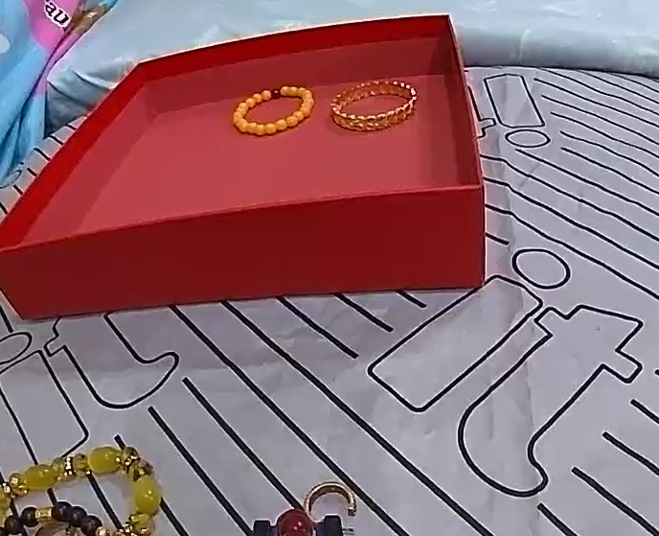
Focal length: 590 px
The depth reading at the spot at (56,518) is 19cm.
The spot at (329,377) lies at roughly 22cm from the camera.
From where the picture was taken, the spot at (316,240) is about 24cm away.
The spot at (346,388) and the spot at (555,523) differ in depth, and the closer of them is the spot at (555,523).
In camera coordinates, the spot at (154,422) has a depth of 22cm.
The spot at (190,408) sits 23cm from the camera.
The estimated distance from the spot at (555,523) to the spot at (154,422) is 16cm.
